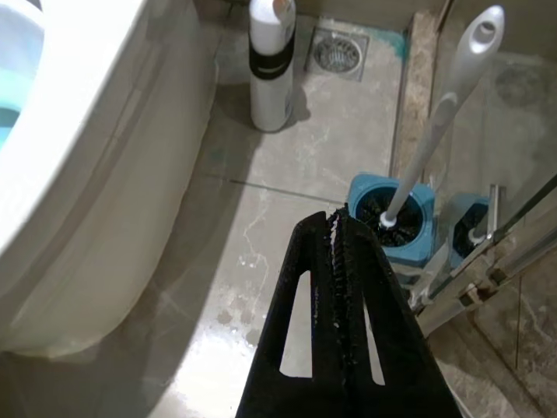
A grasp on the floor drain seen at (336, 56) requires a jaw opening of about 9.7 cm.
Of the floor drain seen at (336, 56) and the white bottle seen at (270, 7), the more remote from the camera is the floor drain.
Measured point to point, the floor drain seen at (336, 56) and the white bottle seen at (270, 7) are 30.9 cm apart.
